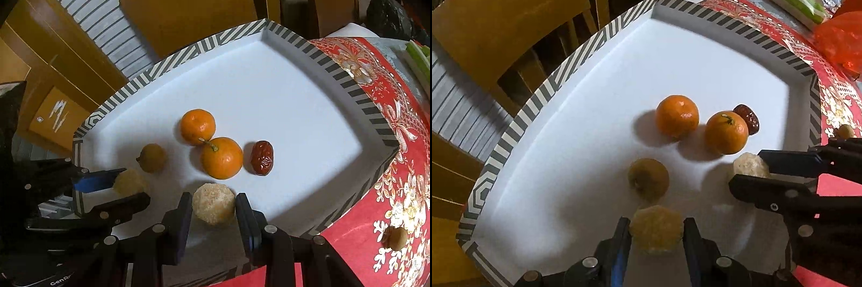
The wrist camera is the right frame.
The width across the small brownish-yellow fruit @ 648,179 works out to 3 cm.
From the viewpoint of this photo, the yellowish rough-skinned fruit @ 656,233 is 11 cm away.
